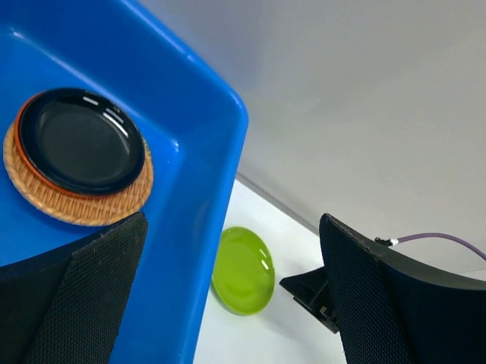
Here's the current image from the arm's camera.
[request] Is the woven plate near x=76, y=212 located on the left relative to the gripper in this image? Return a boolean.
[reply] True
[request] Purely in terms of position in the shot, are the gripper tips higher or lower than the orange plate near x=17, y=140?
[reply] Lower.
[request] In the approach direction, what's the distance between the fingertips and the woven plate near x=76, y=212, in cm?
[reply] 10.7 centimeters.
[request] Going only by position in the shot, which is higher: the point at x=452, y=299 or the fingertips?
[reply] The fingertips.
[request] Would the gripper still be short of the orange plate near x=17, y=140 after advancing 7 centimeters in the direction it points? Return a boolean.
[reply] True
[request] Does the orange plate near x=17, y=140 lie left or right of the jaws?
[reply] Left.
